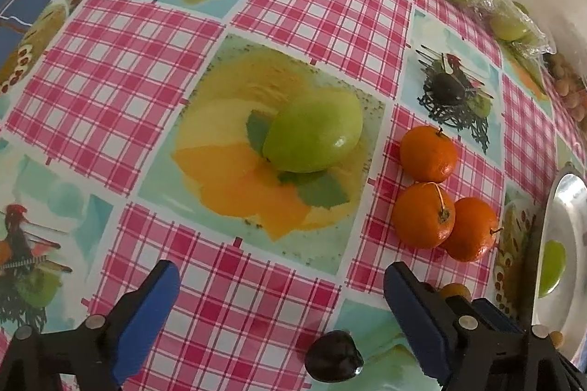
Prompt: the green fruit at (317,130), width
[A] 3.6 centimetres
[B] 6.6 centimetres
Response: A

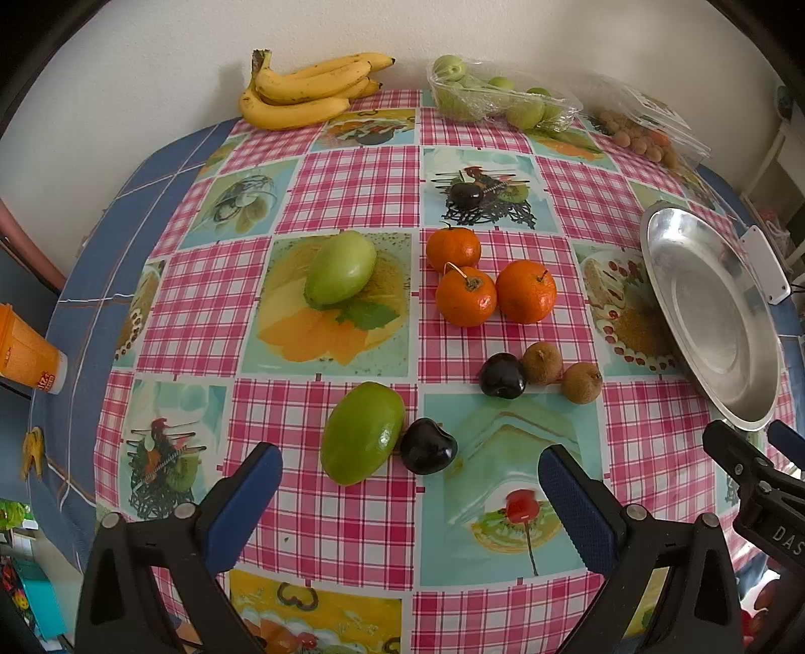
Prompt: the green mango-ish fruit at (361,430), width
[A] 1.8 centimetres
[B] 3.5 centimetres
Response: B

